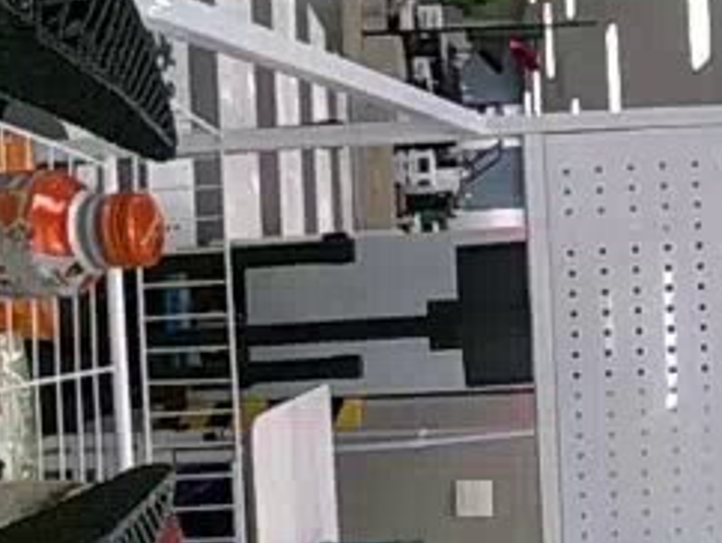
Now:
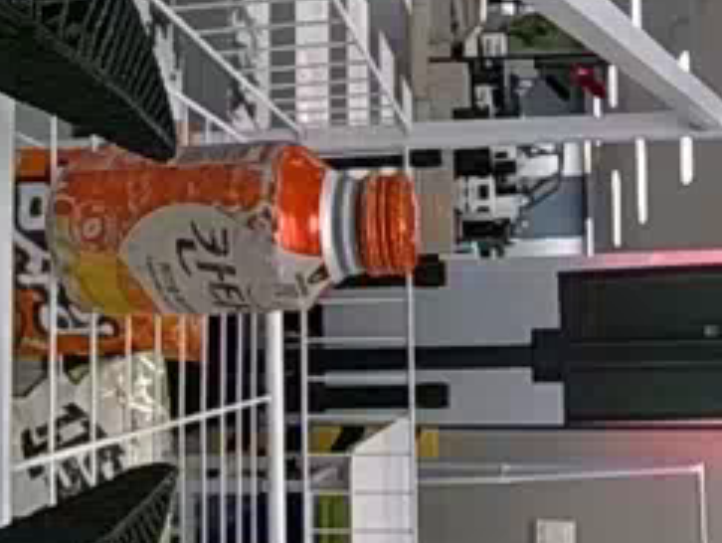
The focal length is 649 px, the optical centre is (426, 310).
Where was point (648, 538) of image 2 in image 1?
hidden
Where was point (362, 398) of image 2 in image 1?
[282, 372]
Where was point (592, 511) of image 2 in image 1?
[506, 470]
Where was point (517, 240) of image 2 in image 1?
[461, 212]
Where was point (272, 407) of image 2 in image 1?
[117, 376]
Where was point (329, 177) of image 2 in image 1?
[78, 197]
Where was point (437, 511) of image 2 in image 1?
[362, 477]
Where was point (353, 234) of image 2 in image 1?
[96, 239]
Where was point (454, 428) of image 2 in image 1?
[377, 397]
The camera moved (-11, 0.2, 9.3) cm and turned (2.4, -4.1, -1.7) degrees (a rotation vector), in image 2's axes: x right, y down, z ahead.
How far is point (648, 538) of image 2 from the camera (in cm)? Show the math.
Same point in image 1: hidden, so can't triangulate
Depth ≈ 197.9 cm
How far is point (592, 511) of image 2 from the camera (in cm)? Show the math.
Same point in image 1: (506, 470)
Lens distortion: small
With the camera's turn undone = (506, 470) rotated by (-2.4, 4.1, 1.7) degrees = (550, 504)
Disparity in x = 550 - 592 = -42 px
Pixels from centre = 550 - 426 = 124 px
Depth = (focal length * move right - pixels from centre * move ahead) / disparity = (649 * (-11) - 124 * 9.3) / (-42) = (-7139 - 1153.2) / (-42) = -8292.2 / (-42) = 197.4 cm
